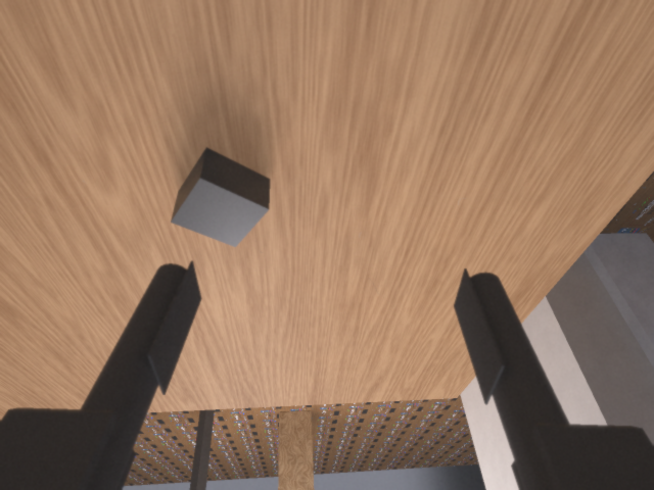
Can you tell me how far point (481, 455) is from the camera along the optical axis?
1.642 metres

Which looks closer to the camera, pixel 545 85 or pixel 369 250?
pixel 545 85

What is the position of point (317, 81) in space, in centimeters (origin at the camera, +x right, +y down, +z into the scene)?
(-0.3, -5.8, 14.4)

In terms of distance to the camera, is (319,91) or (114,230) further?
(114,230)

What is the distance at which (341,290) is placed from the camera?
249 millimetres

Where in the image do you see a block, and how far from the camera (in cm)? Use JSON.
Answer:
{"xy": [222, 199], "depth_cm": 15.9}

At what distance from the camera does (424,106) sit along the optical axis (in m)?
0.154

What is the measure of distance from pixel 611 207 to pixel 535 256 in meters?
0.045

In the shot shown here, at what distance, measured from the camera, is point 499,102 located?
0.508ft

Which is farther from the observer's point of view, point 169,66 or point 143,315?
point 169,66

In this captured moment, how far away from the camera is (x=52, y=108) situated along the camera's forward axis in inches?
5.71

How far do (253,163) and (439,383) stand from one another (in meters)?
0.303

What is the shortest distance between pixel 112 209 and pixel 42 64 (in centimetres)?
6.8

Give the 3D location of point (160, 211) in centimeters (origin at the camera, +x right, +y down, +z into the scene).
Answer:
(-7.7, -1.5, 18.8)

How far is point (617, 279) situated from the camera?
1221mm

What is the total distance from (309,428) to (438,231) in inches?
99.64

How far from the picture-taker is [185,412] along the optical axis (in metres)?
2.433

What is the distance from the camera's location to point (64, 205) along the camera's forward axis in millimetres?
181
